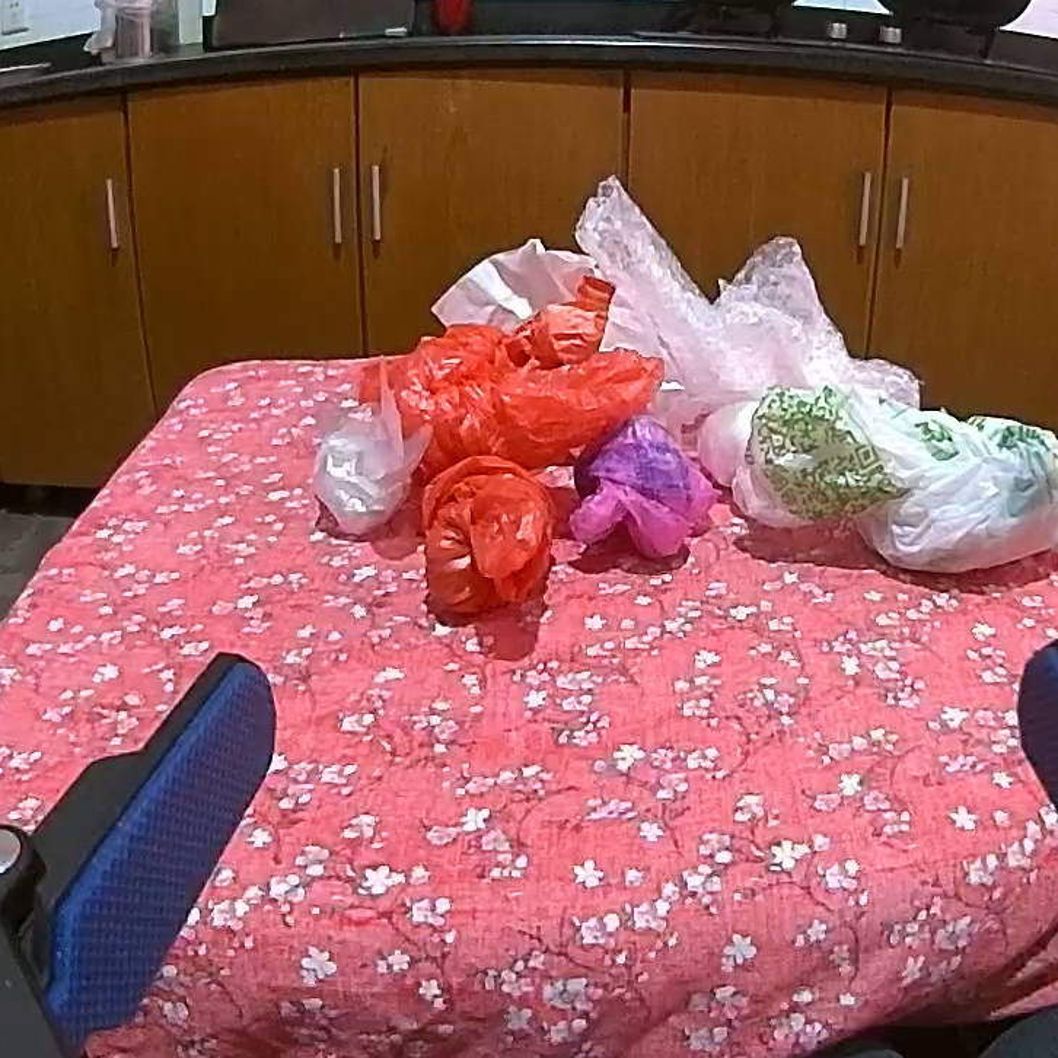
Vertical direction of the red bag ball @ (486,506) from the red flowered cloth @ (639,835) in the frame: up
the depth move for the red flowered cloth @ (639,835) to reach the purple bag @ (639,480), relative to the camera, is farther
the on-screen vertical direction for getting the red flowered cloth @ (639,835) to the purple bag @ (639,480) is up
